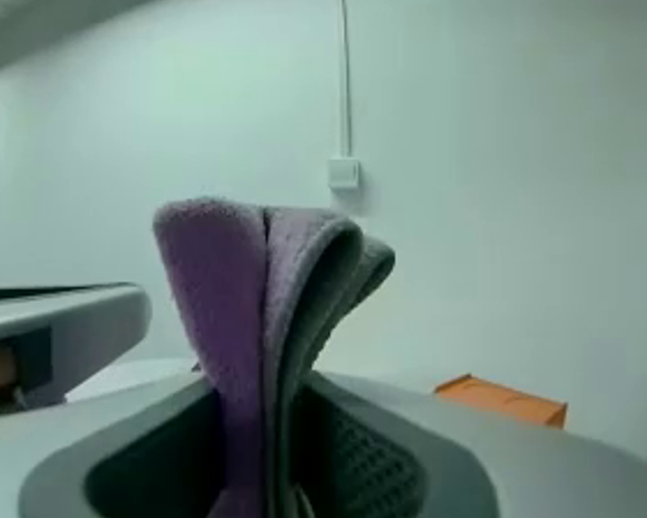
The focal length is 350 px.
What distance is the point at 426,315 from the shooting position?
3.199 ft

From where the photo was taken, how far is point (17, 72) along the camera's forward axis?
55.57 inches

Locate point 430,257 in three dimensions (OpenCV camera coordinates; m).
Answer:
(0.294, 0.001, 0.963)

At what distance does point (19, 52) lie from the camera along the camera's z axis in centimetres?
140.7

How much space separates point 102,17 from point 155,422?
1936mm

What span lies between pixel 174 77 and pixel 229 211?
1342 mm

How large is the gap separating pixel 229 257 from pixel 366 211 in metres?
0.923

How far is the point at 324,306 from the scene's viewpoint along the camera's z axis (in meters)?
0.102

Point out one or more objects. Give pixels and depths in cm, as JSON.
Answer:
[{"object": "cloth", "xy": [229, 290], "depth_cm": 9.6}]

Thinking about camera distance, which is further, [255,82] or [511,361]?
[255,82]

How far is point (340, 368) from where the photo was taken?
3.416 feet

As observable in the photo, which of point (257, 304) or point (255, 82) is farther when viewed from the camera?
point (255, 82)

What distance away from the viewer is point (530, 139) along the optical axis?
0.874 m

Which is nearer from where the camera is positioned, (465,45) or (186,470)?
(186,470)

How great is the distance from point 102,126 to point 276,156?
2.765 ft

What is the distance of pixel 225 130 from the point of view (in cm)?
108.7

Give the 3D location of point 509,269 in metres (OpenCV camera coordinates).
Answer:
(0.498, 0.038, 0.914)

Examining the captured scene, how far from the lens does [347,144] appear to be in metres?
0.997
